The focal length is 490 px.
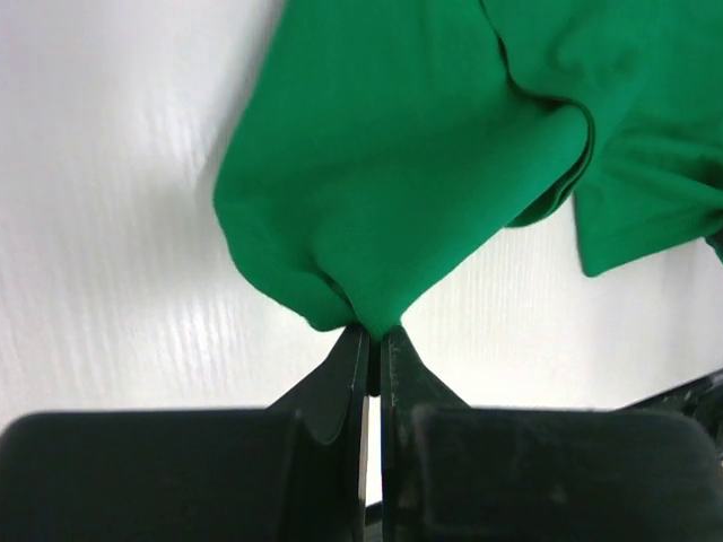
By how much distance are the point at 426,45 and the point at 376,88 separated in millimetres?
31

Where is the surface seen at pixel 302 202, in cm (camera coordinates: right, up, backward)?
(-2.4, 2.8, -19.8)

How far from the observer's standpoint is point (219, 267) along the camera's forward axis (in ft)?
0.70

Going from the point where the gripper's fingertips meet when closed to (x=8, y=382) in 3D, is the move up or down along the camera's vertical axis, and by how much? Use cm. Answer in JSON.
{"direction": "down", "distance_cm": 2.4}

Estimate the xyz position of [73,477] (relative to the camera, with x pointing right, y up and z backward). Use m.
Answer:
(-0.019, -0.013, -0.032)

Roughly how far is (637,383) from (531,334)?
0.14 m

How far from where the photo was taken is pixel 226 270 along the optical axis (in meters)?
0.21

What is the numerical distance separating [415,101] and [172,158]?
0.11 meters

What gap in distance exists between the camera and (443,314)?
272 millimetres

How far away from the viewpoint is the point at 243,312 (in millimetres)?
222

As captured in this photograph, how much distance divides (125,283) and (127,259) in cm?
1.0

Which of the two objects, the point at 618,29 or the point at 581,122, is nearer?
the point at 581,122

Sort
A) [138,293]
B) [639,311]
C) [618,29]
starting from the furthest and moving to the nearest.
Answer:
1. [639,311]
2. [618,29]
3. [138,293]

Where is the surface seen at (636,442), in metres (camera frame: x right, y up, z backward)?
(0.019, -0.012, -0.032)

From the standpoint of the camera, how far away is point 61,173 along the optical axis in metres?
0.18

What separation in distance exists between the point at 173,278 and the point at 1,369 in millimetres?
69

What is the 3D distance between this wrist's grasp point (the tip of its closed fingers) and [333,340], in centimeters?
9.8

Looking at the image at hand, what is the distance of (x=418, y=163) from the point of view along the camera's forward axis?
0.685 feet

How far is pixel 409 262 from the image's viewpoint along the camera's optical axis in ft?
0.55

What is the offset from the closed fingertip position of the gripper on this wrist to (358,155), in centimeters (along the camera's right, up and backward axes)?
(-0.4, 6.9, -6.3)

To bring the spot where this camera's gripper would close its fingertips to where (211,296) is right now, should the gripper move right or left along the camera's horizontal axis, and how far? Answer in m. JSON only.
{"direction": "left", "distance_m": 0.067}

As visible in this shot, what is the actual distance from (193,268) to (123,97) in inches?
2.75

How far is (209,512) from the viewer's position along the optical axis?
30 mm

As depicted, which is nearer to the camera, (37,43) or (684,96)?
(37,43)

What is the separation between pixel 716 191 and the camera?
0.31 metres

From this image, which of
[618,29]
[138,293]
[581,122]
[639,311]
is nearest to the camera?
[138,293]

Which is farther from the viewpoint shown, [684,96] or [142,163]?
[684,96]
